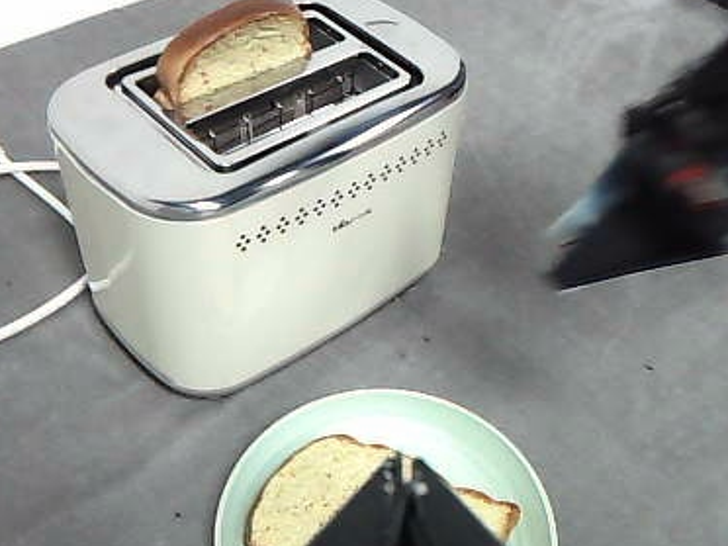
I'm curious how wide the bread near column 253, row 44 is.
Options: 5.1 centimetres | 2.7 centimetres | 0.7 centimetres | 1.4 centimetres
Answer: 5.1 centimetres
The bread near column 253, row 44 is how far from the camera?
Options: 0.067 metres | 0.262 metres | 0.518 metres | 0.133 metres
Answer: 0.518 metres
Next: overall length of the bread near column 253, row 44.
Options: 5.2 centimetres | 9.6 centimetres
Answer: 9.6 centimetres
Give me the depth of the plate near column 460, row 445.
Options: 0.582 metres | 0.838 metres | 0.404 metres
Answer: 0.582 metres
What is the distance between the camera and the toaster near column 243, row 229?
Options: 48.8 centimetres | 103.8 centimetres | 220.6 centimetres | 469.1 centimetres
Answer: 48.8 centimetres
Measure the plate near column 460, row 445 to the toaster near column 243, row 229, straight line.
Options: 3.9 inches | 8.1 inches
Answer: 8.1 inches
